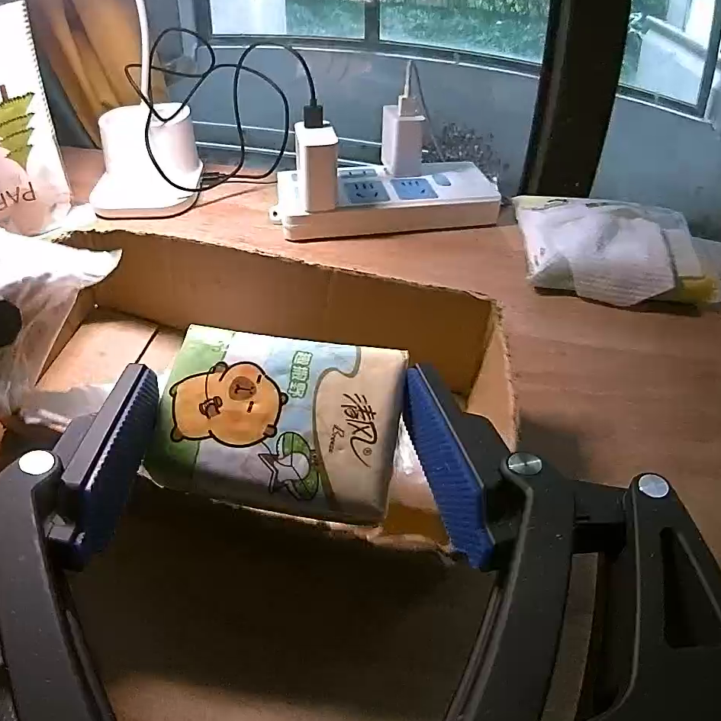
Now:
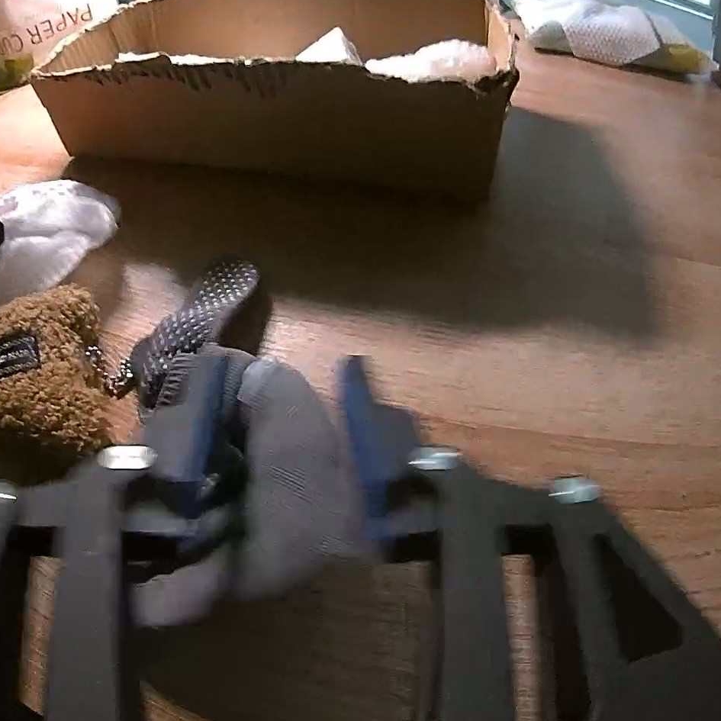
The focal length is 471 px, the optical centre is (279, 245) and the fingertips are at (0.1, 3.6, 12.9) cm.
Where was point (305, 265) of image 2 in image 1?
[243, 634]
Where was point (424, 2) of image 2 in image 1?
[411, 301]
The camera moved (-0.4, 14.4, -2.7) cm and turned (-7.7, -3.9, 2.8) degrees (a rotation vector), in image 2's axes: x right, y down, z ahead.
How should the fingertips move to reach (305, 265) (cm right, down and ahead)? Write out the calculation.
Same point in image 1: (243, 634)
Lens distortion: too large to triangulate
Depth by eye: about 19.7 cm
Right of the camera = (x - centre x) * depth / focal length = (305 - 279) * 19.7 / 471 = 1.1 cm
Down from the camera = (y - centre y) * depth / focal length = (265 - 245) * 19.7 / 471 = 0.8 cm
Offset = (right, down, depth) - fingertips = (1.1, 0.8, 19.7) - (0.1, 3.6, 12.9) = (1.0, -2.8, 6.8) cm
Between the fingers? no
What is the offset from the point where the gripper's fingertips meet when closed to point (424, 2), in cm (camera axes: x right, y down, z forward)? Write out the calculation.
Same point in image 1: (411, 301)
Lens distortion: too large to triangulate
Depth by eye: about 25.3 cm
Right of the camera: about 9.0 cm
Down from the camera: about -15.0 cm
Offset = (right, down, depth) - fingertips = (9.0, -15.0, 25.3) - (0.1, 3.6, 12.9) = (8.9, -18.6, 12.4) cm
Between the fingers? no
